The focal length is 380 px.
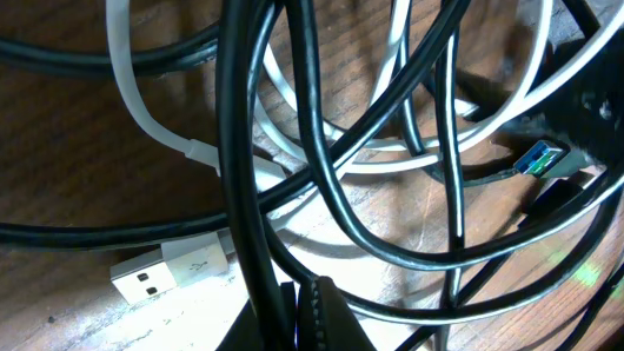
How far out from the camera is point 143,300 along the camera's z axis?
0.10 m

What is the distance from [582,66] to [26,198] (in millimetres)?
140

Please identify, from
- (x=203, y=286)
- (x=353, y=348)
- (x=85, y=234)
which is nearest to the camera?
(x=353, y=348)

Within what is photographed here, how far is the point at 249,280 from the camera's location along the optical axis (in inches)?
2.89

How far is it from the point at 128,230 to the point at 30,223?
0.02m

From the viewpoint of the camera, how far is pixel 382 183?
11.9 cm

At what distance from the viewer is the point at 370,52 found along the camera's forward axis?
3.99 inches

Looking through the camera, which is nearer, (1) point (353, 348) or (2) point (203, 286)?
(1) point (353, 348)

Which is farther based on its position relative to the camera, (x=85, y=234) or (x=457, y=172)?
(x=457, y=172)

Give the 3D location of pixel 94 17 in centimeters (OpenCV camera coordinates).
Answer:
(-4.2, -3.1, 7.1)

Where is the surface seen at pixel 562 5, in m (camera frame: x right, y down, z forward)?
(0.081, -0.056, 0.125)

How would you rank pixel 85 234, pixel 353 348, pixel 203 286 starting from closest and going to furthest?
pixel 353 348 → pixel 85 234 → pixel 203 286

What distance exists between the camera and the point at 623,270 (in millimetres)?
217

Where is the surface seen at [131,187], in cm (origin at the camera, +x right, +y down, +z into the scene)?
(-4.2, 0.3, 8.6)

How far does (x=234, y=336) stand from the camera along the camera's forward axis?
0.07 metres

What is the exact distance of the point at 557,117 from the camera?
118 millimetres

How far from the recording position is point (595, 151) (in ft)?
0.36

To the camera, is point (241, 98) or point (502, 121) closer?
point (241, 98)

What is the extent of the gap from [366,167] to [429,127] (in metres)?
0.03

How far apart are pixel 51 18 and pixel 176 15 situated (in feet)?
0.07

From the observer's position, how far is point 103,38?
0.07 metres

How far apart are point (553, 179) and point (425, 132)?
74 mm

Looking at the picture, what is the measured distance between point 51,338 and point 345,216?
77 millimetres
